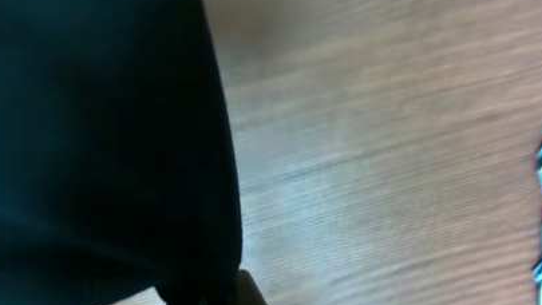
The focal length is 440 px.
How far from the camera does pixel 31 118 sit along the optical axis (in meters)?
0.233

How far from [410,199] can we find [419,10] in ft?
0.395

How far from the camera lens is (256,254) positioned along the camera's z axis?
11.79 inches

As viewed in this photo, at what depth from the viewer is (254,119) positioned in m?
0.256

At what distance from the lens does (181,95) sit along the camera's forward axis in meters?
0.246

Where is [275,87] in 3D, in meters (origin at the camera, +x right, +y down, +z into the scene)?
(0.002, -0.037, 0.248)

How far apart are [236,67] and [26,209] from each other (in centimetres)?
15.1

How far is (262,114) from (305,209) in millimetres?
73

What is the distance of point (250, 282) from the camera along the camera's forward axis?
83mm

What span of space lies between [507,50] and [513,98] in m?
0.030

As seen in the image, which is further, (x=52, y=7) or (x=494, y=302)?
(x=494, y=302)

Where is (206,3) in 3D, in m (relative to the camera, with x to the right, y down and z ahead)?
(-0.034, -0.078, 0.222)

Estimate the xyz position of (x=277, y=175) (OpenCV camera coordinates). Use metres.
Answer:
(0.003, 0.014, 0.274)

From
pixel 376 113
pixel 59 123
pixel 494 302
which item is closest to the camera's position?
pixel 59 123

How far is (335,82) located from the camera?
251 millimetres

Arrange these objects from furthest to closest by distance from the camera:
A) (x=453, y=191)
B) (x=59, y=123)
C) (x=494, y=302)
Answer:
(x=494, y=302), (x=453, y=191), (x=59, y=123)

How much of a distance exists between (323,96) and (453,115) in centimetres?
7.9

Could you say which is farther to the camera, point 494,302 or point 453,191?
point 494,302

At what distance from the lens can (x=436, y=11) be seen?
24.0 cm

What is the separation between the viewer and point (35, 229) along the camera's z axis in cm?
25.0

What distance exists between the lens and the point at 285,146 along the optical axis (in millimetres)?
266

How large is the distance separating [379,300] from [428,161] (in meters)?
0.115

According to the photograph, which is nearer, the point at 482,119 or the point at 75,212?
the point at 75,212
